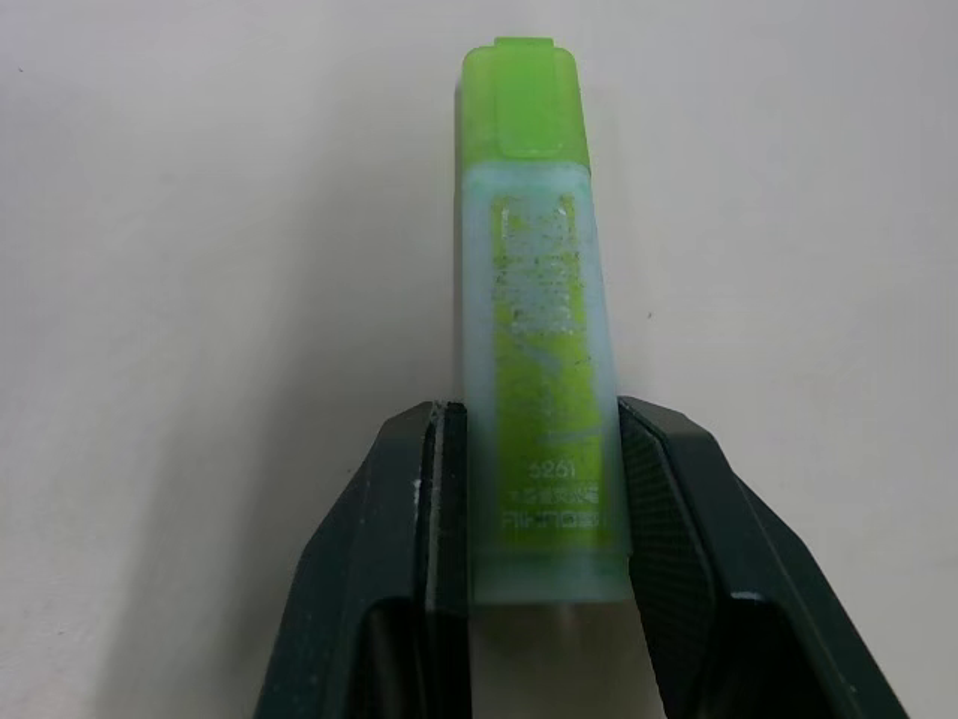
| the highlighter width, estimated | 2.2 centimetres |
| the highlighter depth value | 9.0 centimetres |
